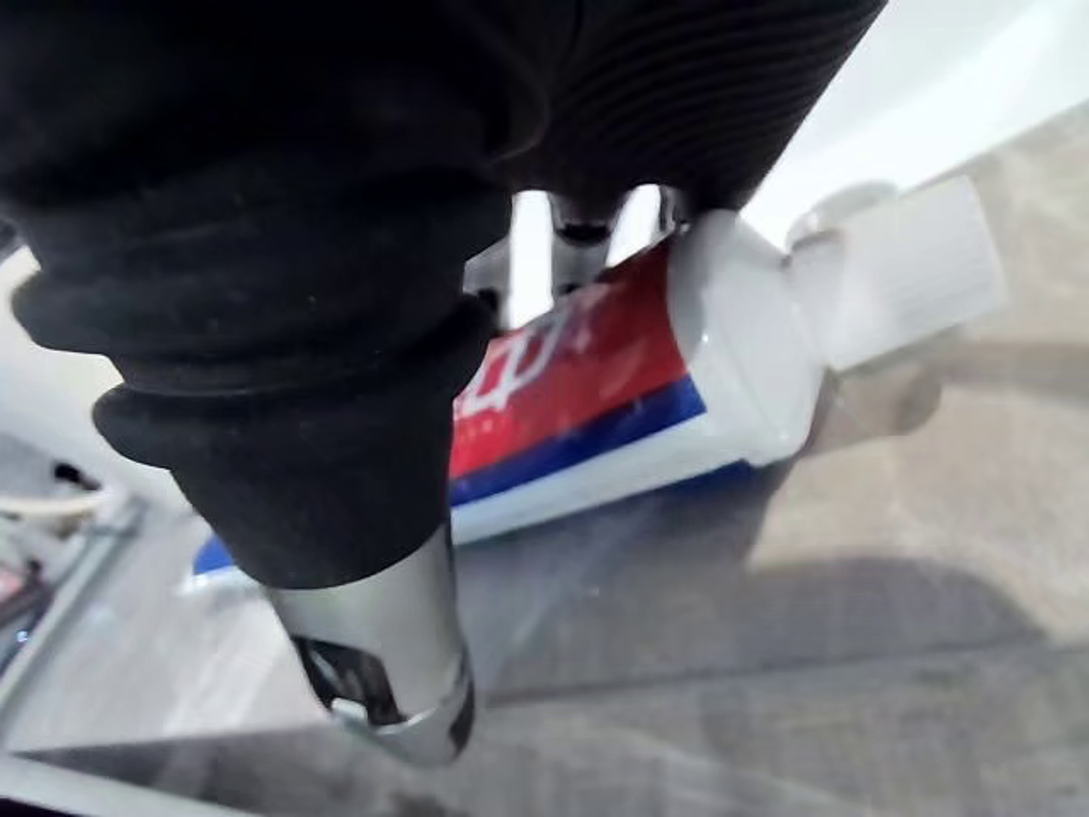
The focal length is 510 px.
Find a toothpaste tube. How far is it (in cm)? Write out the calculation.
Pixel: (678, 370)
Opposite edges: (683, 233), (742, 461)
Apparent size = √((742 − 683)² + (461 − 233)²) = 236 px
Real size ≈ 4.4 cm
Depth = focal length × real size / apparent size = 510 × 4.4 / 236 = 9.5 cm
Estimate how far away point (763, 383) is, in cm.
8.9
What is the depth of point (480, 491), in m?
0.114
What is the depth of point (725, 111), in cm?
7.0
